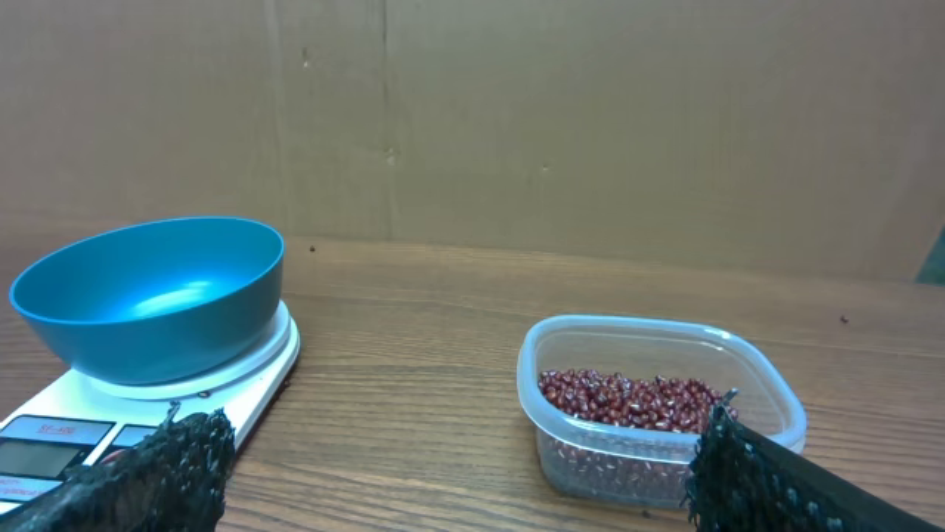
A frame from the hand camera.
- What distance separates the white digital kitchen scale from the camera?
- Approximately 310 millimetres.
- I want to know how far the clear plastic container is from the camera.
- The depth is 266 millimetres.
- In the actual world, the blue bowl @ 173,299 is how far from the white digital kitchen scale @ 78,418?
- About 117 millimetres.
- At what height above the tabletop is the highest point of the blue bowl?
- It reaches 103 millimetres.
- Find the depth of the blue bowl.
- Maybe 403 millimetres.
